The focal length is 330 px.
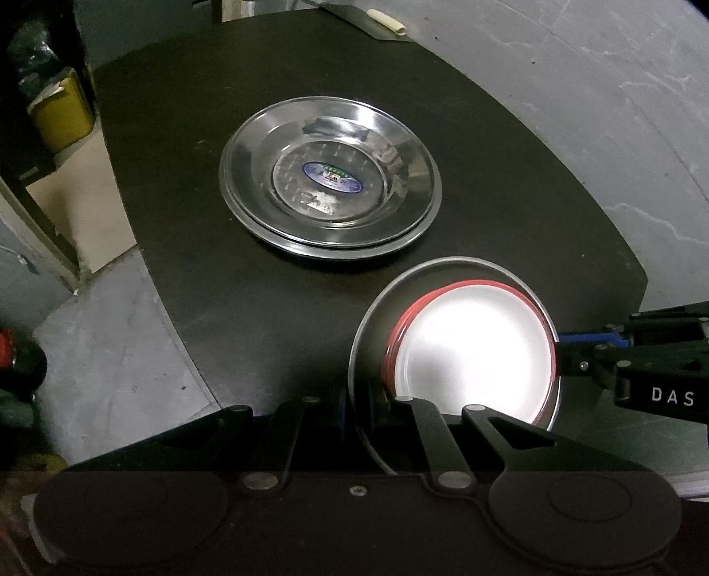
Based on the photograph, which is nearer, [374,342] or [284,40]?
[374,342]

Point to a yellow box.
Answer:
(60, 114)

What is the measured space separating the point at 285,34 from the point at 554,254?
1.519 feet

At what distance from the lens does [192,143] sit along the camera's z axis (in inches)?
9.63

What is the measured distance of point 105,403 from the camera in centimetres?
75.2

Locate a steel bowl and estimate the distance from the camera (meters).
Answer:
(375,310), 0.159 meters

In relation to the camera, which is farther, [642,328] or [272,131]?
[272,131]

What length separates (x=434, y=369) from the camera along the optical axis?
5.98 inches

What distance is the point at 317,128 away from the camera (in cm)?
25.3

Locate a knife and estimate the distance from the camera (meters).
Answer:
(375, 23), 0.417 meters

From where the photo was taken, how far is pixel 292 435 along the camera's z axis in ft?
0.246

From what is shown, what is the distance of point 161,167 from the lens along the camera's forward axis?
0.229 metres

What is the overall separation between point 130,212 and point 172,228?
45 millimetres

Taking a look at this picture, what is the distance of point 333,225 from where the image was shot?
22.5 centimetres

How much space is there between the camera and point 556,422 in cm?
22.0

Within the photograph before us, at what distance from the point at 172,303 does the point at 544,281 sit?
0.304m

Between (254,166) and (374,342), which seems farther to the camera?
(254,166)

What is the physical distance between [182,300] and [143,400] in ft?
2.744

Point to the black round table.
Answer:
(510,177)

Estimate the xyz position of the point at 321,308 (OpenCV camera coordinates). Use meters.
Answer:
(-0.024, 0.003, 0.215)

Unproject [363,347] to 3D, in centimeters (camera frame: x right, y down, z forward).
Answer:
(0.2, 2.0, 15.3)
